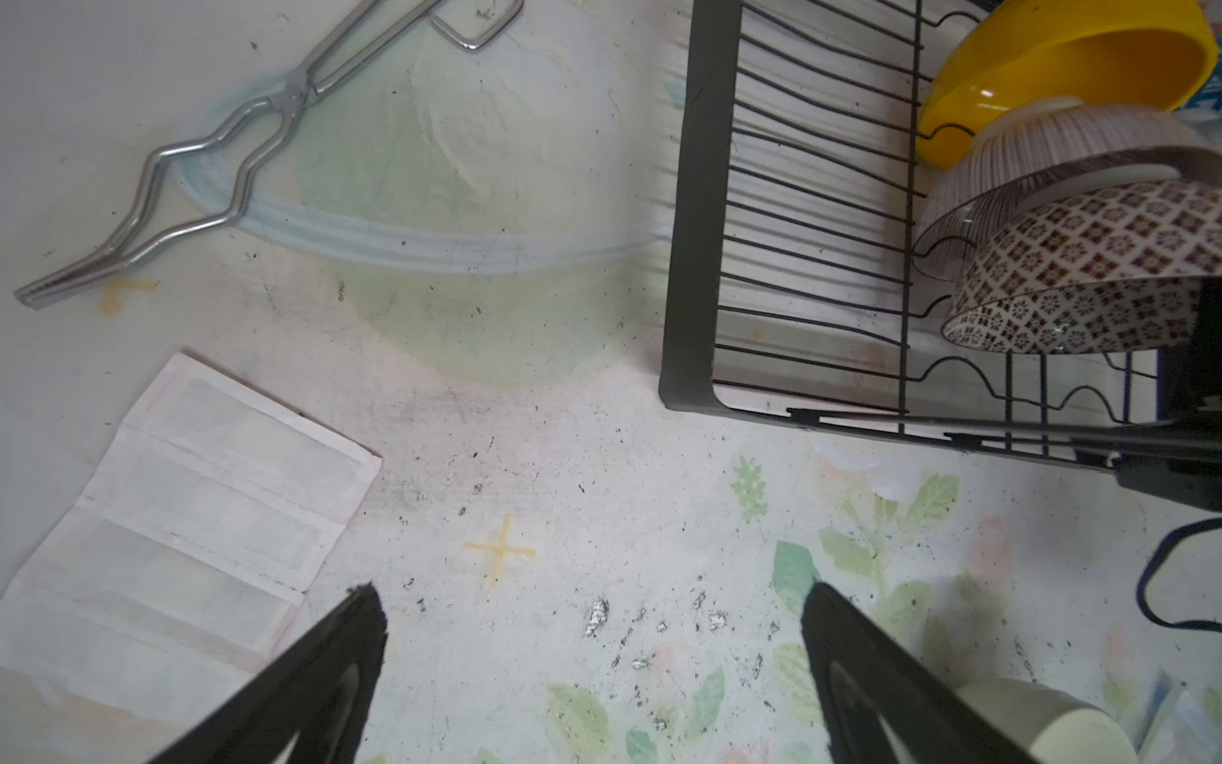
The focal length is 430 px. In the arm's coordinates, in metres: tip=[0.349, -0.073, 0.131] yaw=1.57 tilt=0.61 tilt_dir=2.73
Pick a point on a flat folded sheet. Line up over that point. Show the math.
Flat folded sheet: at (185, 516)
Where the gripper would land: (527, 504)
Gap right in the image ≈ -0.135 m
Gap up in the image ≈ 0.005 m, ignoring height (the point only appears below the landing spot because of the viewpoint)
Image right, in the arm's axes = (cos(yaw), sin(yaw)) = (cos(1.57), sin(1.57)) = (0.001, 1.000)
Image up, in the arm's axes = (-sin(yaw), cos(yaw)) = (-1.000, 0.001)
Move = gap right · image right + gap up · image up = -0.135 · (0.001, 1.000) + 0.005 · (-1.000, 0.001) = (-0.005, -0.135) m
New position = tip + move = (0.349, -0.073) + (-0.005, -0.135) = (0.344, -0.208) m
Length of the move = √((-0.005)² + (-0.135)²) = 0.135 m
Already lined up (within 0.02 m)? 0.135 ≥ 0.02, so no
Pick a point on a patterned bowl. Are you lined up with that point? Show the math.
Patterned bowl: at (1071, 277)
Where the gripper would land: (527, 504)
Gap right in the image ≈ 0.224 m
Gap up in the image ≈ 0.094 m
Image right, in the arm's axes = (cos(yaw), sin(yaw)) = (cos(1.57), sin(1.57)) = (0.001, 1.000)
Image up, in the arm's axes = (-sin(yaw), cos(yaw)) = (-1.000, 0.001)
Move = gap right · image right + gap up · image up = 0.224 · (0.001, 1.000) + 0.094 · (-1.000, 0.001) = (-0.094, 0.224) m
New position = tip + move = (0.349, -0.073) + (-0.094, 0.224) = (0.255, 0.151) m
Length of the move = √((-0.094)² + 0.224²) = 0.243 m
Lined up (within 0.02 m)? 0.243 ≥ 0.02, so no
